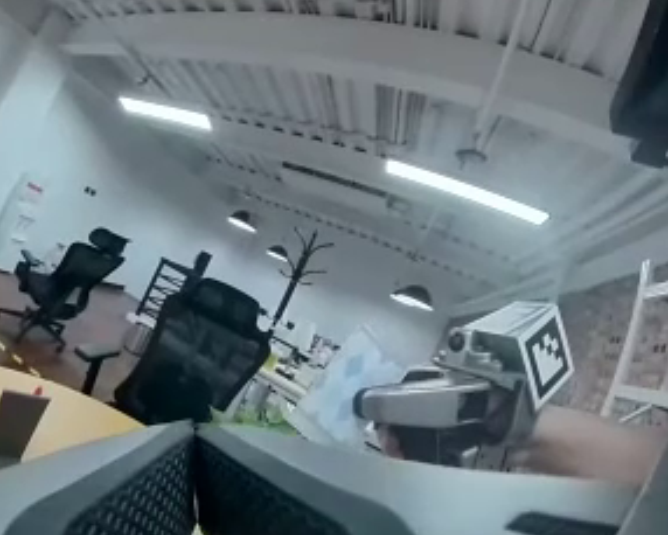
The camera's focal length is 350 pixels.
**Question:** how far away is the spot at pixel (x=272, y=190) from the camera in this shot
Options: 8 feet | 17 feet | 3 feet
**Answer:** 17 feet

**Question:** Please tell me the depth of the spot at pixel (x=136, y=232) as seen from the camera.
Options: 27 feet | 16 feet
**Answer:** 16 feet

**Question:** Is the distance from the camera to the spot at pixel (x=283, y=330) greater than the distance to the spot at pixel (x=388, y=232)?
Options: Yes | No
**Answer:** No

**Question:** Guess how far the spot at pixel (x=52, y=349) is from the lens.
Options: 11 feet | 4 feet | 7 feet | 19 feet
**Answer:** 7 feet

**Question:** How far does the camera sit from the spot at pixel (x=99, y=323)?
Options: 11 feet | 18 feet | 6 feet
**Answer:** 11 feet

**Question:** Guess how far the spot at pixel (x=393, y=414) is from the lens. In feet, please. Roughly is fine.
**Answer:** 1 foot.

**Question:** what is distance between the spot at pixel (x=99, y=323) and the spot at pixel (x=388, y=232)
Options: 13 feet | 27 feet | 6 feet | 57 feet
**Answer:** 13 feet

